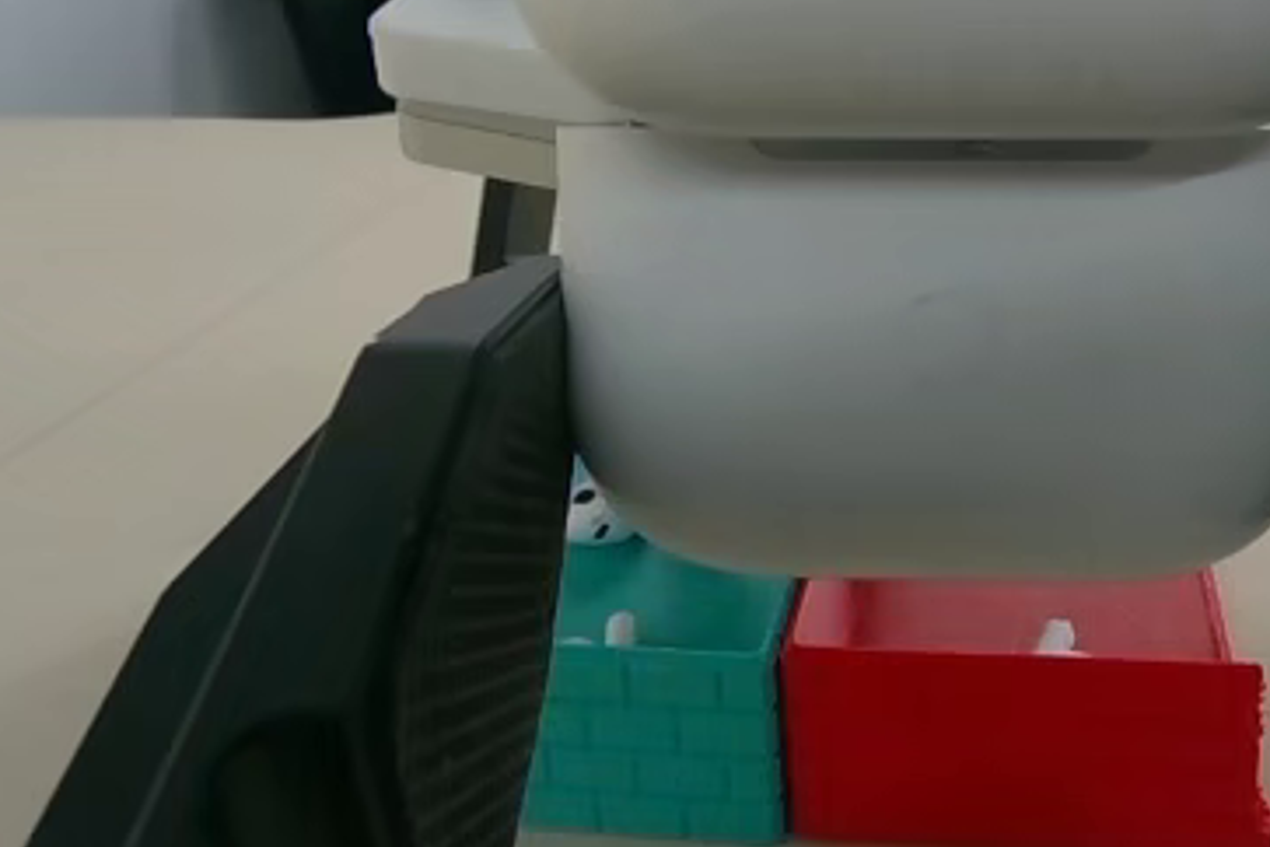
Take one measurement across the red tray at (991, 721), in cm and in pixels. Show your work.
Actual size ≈ 7.3 cm
Opposite edges: (785, 721), (1261, 721)
Size in the image = 1261 − 785 = 476 px
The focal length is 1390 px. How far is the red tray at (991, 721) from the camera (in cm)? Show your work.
Distance from the camera = focal length × actual size / size in the image = 1390 × 7.3 / 476 = 21.3 cm
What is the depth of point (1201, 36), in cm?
7.9
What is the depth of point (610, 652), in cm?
22.3
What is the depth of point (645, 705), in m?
0.23
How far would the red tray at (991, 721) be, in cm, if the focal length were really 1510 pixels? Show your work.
Distance from the camera = focal length × actual size / size in the image = 1510 × 7.3 / 476 = 23.2 cm
